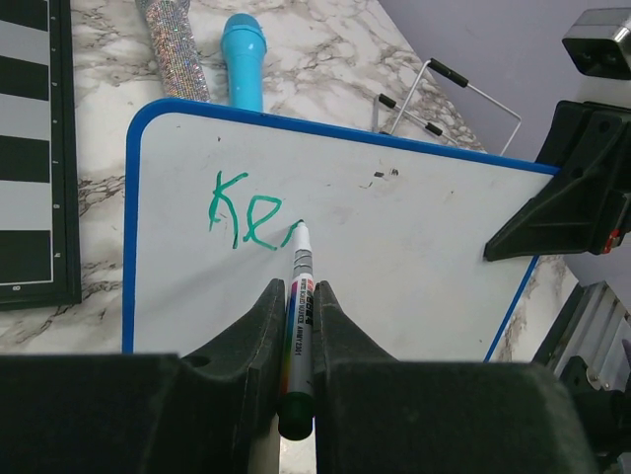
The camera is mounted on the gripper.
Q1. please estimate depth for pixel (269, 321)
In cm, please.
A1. about 10.3 centimetres

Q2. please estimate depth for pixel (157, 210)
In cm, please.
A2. about 18.2 centimetres

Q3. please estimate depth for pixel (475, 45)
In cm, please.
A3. about 65.8 centimetres

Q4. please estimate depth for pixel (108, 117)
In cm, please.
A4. about 32.9 centimetres

